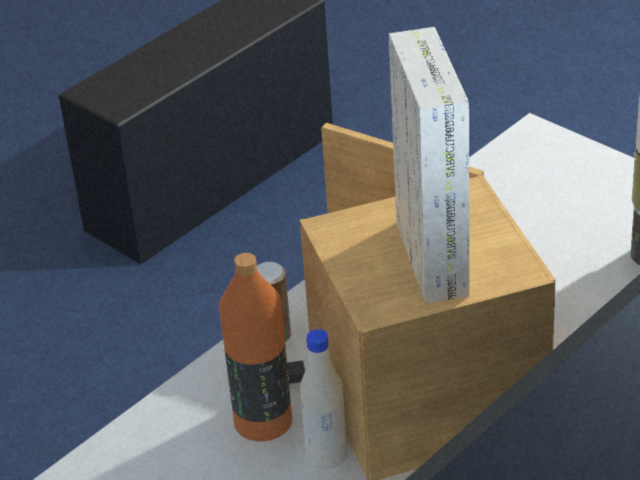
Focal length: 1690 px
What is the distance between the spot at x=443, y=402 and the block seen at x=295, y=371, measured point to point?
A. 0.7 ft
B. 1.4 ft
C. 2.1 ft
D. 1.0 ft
D

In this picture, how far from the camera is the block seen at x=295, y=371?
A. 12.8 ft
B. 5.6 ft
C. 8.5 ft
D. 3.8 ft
C

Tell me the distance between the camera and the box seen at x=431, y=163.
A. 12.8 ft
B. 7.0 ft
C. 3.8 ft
B

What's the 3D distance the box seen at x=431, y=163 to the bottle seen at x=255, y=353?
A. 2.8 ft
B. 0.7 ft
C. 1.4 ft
C

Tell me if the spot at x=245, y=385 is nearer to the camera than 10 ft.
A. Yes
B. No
A

